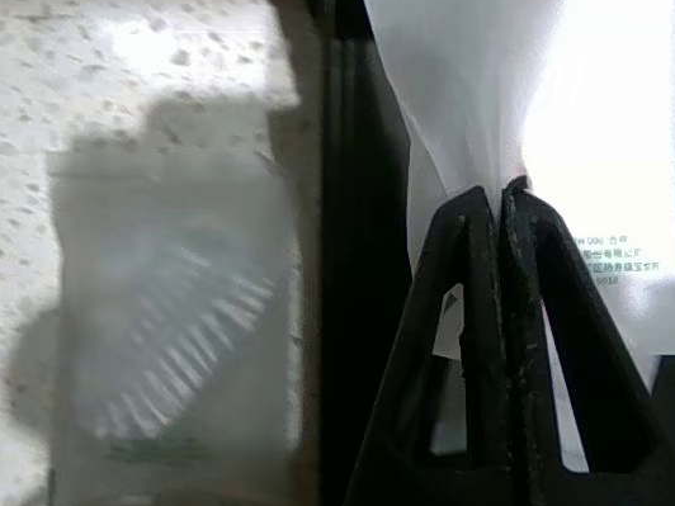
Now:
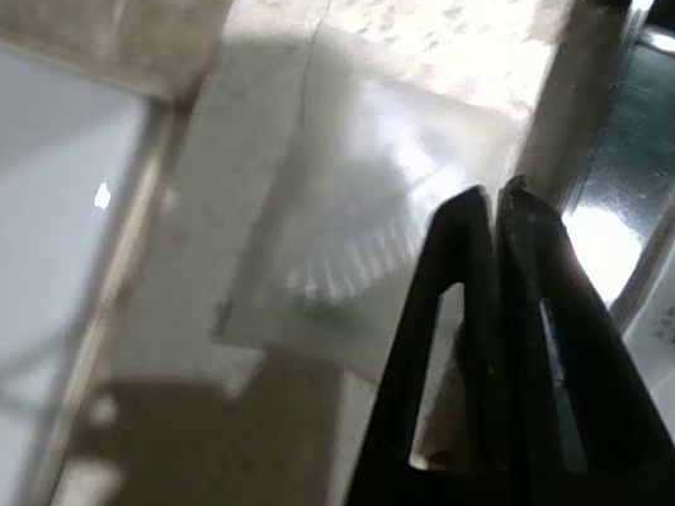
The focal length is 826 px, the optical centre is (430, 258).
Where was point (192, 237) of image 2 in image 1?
out of view
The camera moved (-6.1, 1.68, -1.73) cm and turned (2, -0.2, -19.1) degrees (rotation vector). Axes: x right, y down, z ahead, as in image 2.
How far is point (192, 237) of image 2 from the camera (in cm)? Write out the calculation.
In image 1: out of view, so can't triangulate
Estimated depth ≈ 25.8 cm
